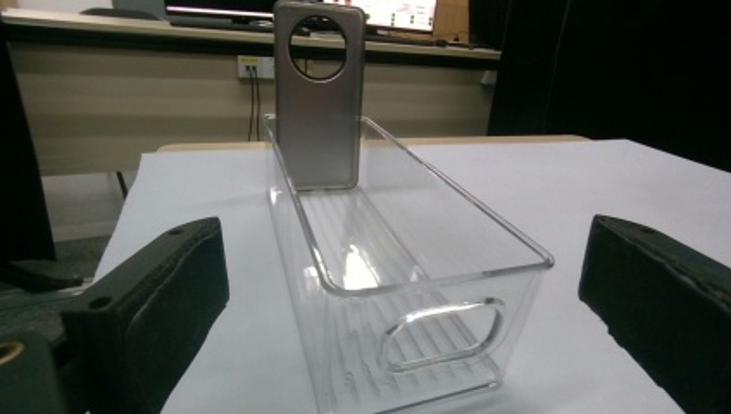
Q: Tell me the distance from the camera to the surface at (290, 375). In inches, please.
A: 7.1
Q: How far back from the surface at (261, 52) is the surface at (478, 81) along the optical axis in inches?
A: 32.0
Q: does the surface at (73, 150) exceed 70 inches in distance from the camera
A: No
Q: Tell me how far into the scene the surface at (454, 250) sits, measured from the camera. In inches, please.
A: 9.2
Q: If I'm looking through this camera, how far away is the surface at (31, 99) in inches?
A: 46.6
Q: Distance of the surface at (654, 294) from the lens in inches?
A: 2.8
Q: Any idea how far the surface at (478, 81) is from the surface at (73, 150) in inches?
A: 69.1
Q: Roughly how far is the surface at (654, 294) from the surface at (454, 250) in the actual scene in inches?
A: 6.4
